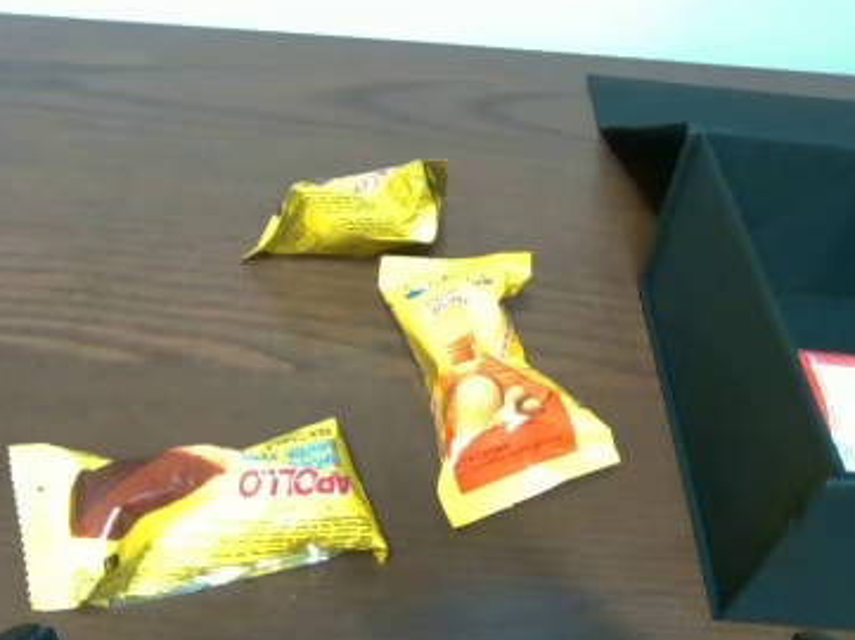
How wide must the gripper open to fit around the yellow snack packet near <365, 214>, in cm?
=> Looks like 3.6 centimetres.
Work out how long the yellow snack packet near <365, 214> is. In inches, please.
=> It's about 3.4 inches long.
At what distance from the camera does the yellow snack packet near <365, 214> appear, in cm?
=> Roughly 35.8 centimetres.
